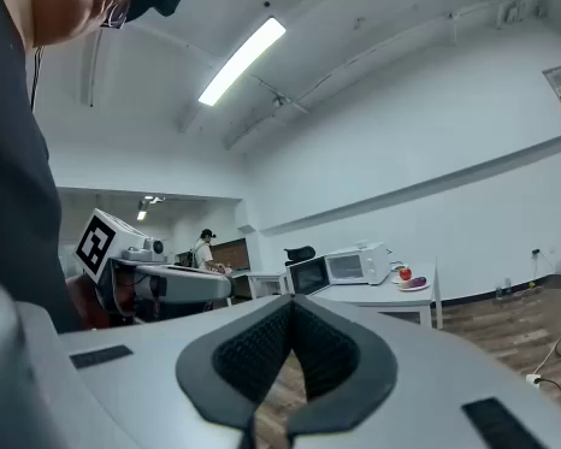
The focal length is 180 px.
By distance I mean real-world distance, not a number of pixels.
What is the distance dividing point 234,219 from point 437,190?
3.908m

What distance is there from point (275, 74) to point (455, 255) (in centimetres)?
311.4

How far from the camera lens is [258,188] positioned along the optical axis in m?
3.468

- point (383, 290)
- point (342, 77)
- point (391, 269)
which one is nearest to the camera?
point (383, 290)

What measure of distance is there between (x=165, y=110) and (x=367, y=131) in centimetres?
305.2

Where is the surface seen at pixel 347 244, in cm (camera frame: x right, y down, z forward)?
(92.8, 29.6, 243.8)

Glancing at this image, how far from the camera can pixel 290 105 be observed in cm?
236.5

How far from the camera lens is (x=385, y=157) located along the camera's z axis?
1.854m

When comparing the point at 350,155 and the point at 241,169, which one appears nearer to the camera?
the point at 350,155

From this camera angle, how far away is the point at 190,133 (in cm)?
289.2

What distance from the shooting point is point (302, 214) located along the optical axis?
278.4cm

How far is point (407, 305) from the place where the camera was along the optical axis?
74.1cm

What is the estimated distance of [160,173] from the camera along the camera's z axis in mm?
2514

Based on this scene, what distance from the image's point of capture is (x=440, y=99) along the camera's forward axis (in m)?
1.306

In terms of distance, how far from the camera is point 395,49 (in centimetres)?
140.1

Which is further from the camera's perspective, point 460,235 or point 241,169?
point 241,169

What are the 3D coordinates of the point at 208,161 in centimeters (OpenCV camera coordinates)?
(-131.8, -111.8, 310.7)

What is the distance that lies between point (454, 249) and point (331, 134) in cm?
215.5

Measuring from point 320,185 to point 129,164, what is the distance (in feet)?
9.307

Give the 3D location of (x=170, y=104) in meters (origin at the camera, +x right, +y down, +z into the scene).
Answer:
(-1.736, -1.798, 2.247)

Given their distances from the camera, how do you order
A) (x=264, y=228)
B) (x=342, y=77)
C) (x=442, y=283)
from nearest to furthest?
(x=442, y=283) → (x=342, y=77) → (x=264, y=228)

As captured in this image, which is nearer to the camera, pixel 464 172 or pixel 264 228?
pixel 464 172

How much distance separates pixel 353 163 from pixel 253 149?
2175 mm
